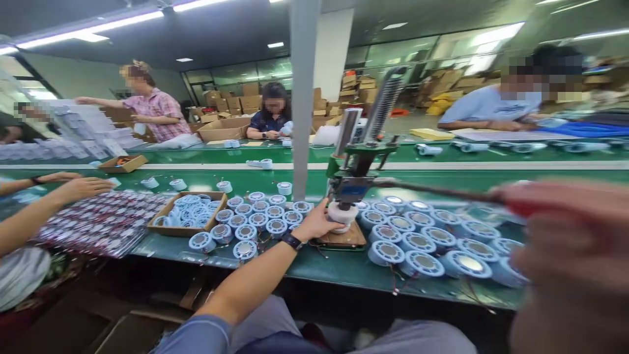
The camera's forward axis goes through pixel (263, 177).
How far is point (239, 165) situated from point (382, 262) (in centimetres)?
76.5

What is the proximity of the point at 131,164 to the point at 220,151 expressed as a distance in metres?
0.622

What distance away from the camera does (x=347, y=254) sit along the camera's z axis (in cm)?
39.8

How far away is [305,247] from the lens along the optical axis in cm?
42.3

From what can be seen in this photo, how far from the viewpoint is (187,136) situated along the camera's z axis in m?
1.426

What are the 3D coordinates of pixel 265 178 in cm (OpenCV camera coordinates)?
(1.0, 0.6, 90.2)

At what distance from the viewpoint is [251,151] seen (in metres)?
1.179

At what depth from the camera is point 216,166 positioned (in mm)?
953

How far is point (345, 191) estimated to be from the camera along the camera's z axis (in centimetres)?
30.6

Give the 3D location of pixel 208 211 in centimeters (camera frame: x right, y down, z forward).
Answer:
(-19.2, 15.2, 53.6)

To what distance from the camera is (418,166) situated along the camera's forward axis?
288mm

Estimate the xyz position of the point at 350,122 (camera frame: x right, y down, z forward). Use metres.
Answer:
(0.168, -0.143, 0.301)

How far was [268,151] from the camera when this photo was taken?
1135 millimetres

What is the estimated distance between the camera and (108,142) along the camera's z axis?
4.033ft
